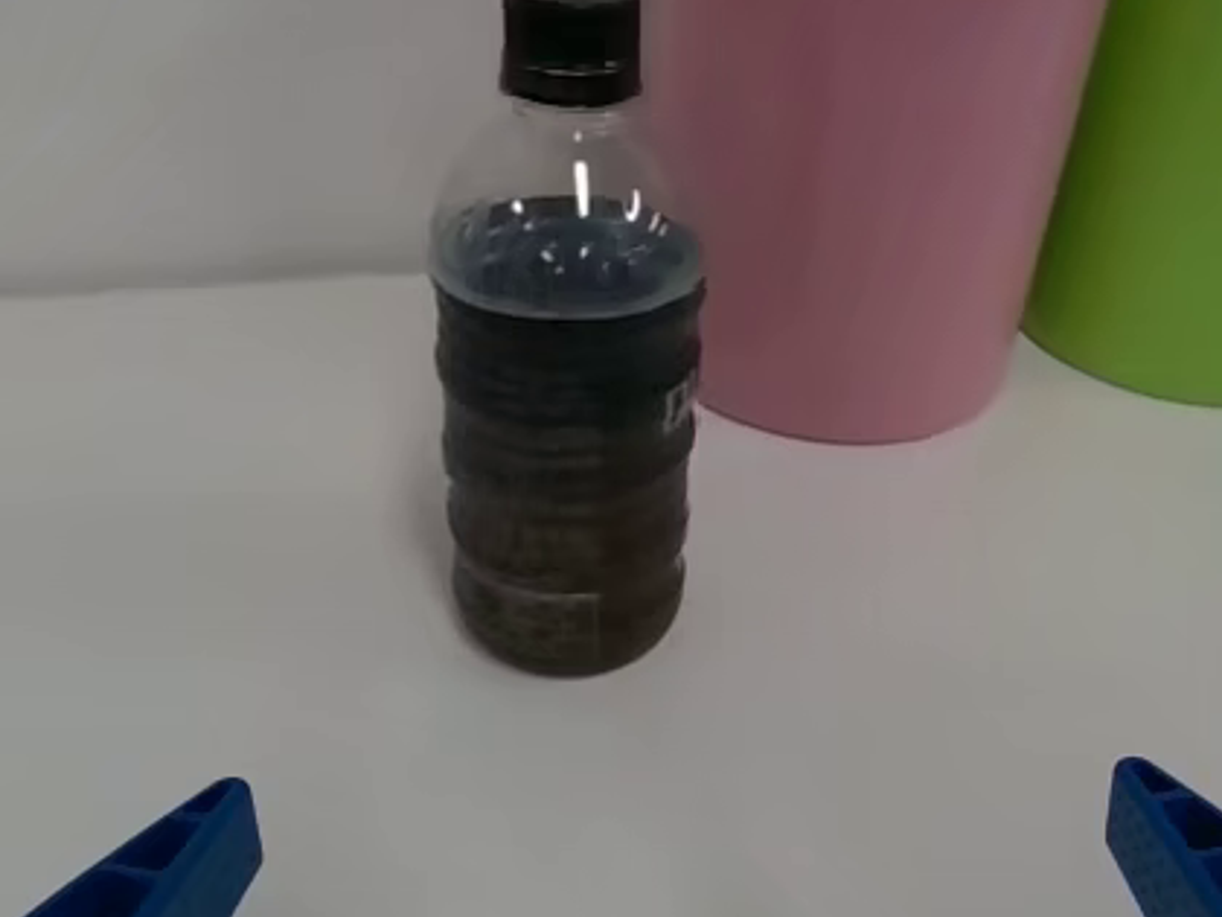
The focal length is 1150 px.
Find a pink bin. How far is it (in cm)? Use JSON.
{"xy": [888, 97], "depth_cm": 35.1}
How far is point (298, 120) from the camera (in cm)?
47.5
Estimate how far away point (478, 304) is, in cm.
26.1
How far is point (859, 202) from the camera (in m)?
0.373
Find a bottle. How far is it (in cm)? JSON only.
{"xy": [568, 385], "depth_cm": 26.7}
